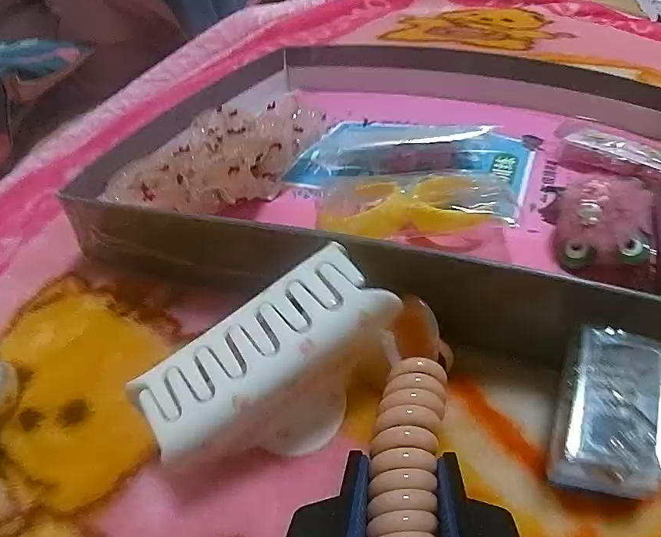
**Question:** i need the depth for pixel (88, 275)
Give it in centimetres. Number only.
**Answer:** 21.8

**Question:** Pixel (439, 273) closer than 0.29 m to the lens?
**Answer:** Yes.

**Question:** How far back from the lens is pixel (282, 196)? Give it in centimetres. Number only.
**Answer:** 23.5

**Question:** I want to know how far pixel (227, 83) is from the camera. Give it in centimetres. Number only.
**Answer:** 31.4

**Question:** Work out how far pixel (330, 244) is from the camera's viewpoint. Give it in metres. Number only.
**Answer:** 0.130

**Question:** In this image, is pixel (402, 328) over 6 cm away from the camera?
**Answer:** Yes.

